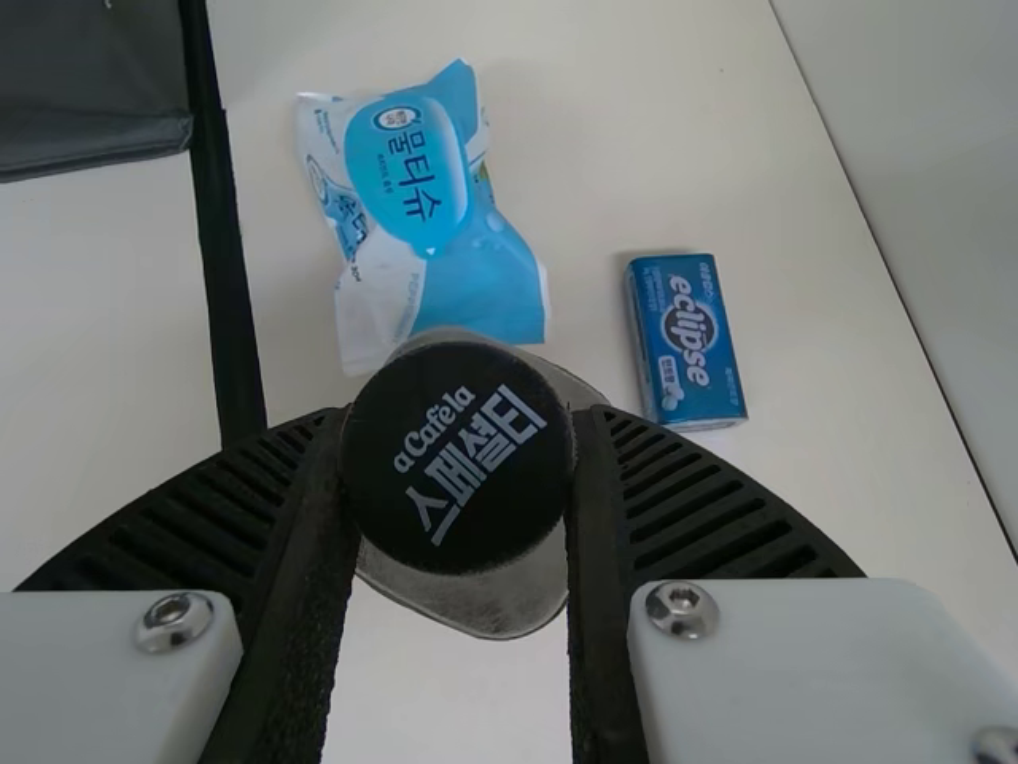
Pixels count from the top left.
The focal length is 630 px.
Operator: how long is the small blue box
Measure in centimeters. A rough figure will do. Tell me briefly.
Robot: Best guess, 8 cm.
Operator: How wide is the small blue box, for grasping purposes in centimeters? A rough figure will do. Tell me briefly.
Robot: About 4 cm.
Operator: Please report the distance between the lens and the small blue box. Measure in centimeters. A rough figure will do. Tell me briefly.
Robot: Maybe 26 cm.
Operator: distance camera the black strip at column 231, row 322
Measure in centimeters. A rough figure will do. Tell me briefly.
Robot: Estimated at 28 cm.
